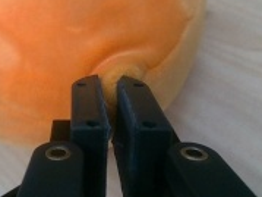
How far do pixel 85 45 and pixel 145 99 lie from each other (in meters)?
0.04

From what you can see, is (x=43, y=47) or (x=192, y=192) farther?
(x=43, y=47)

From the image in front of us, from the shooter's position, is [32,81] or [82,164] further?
[32,81]

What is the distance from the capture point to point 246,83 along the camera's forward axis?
0.19 m

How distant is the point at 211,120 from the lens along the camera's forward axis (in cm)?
18.4

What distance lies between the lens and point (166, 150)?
8.0 centimetres

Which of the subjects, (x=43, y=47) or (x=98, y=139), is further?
(x=43, y=47)

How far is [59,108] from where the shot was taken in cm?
13.0

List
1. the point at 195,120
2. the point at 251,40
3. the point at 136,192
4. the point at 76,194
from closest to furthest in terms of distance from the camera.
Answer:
the point at 76,194, the point at 136,192, the point at 195,120, the point at 251,40

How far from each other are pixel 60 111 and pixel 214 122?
0.09 meters

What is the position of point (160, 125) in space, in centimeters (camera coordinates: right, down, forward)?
(0.7, 0.7, 8.1)

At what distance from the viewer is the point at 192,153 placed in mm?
78

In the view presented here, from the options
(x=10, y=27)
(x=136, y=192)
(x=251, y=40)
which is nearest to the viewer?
(x=136, y=192)

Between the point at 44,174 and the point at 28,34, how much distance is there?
7.3 cm

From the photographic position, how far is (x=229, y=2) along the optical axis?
0.22 m

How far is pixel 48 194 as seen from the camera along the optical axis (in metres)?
0.06

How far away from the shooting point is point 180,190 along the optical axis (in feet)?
0.23

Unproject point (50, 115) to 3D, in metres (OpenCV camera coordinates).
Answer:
(-0.034, 0.007, 0.131)

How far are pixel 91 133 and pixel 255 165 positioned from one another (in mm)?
120

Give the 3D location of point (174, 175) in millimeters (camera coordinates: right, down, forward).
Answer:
(9, 17, 72)

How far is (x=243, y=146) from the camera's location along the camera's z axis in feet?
0.58

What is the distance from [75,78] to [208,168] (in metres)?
0.07
